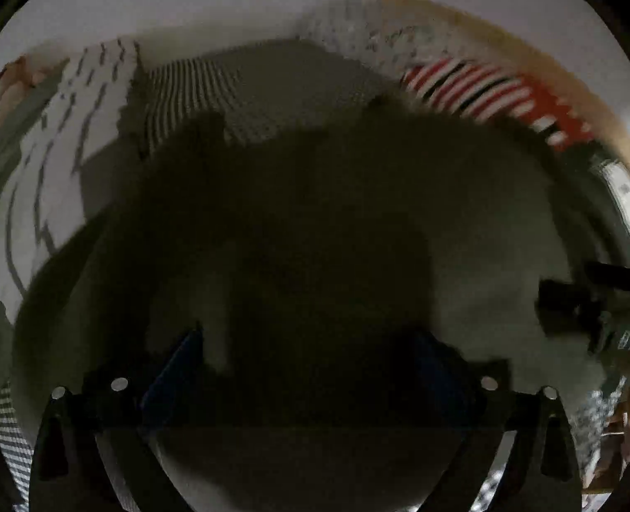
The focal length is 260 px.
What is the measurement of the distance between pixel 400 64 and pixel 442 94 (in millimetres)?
137

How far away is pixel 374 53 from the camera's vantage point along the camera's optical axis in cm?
48.5

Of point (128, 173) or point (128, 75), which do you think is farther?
point (128, 75)

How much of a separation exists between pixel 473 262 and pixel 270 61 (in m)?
0.660

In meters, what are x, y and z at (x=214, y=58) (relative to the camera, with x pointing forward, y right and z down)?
(0.543, -0.283, -0.577)

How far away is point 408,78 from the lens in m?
0.421

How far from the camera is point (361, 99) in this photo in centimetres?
38.7

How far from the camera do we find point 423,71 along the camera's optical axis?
397mm

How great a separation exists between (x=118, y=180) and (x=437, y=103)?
514 mm

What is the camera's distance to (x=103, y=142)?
0.190 metres

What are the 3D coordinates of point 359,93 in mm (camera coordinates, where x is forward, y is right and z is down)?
(403, 85, -298)

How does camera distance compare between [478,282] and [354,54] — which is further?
[354,54]

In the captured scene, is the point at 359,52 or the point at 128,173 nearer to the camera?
the point at 128,173

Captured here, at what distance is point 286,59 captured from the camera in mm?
521

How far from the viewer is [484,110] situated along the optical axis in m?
0.334

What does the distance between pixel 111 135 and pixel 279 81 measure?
36.2 centimetres

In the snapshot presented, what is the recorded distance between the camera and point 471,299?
117 millimetres

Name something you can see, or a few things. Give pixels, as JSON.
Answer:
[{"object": "black-and-white striped cloth", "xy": [184, 97]}, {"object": "large grey-white garment", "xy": [474, 243]}, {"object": "white patterned pillow", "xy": [81, 123]}]
